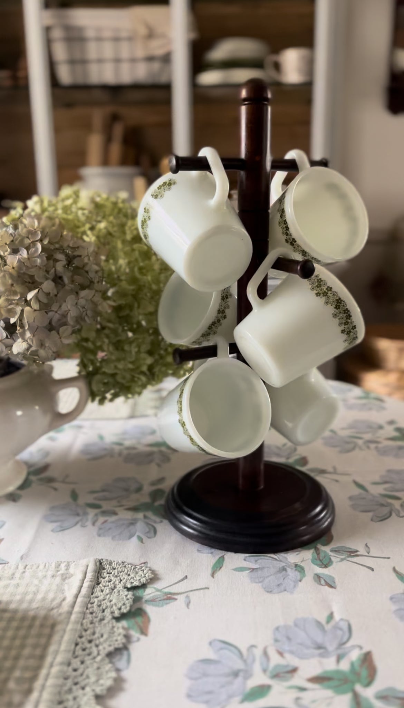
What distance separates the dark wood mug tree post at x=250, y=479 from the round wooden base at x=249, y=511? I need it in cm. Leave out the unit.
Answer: 4.2
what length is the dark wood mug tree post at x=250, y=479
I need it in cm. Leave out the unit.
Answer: 38.4
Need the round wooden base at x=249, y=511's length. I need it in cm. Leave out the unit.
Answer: 14.0
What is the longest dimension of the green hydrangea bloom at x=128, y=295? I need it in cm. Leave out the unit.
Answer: 19.2
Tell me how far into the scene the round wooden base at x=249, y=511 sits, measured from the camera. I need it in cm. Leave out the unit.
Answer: 74.5
